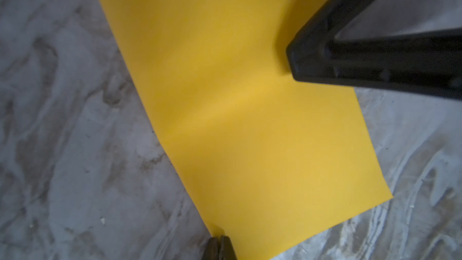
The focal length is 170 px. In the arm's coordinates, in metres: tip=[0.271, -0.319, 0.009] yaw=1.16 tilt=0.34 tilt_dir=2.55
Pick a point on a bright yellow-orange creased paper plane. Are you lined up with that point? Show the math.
Bright yellow-orange creased paper plane: pixel (264, 139)
Going straight down, the gripper lands at: (217, 246)
Error right in the picture ≈ 0.024 m
Error up in the picture ≈ 0.056 m
Picture right, in the arm's axes = (cos(yaw), sin(yaw)) = (cos(1.16), sin(1.16)) = (0.399, 0.917)
Picture up, in the arm's axes = (-sin(yaw), cos(yaw)) = (-0.917, 0.399)
Move = error right × picture right + error up × picture up = 0.024 × (0.399, 0.917) + 0.056 × (-0.917, 0.399) = (-0.042, 0.044) m
New position = tip + move = (0.271, -0.319) + (-0.042, 0.044) = (0.229, -0.275) m
Distance to move = √((-0.042)² + 0.044²) = 0.061 m
Lined up (within 0.02 m)? 0.061 ≥ 0.02, so no
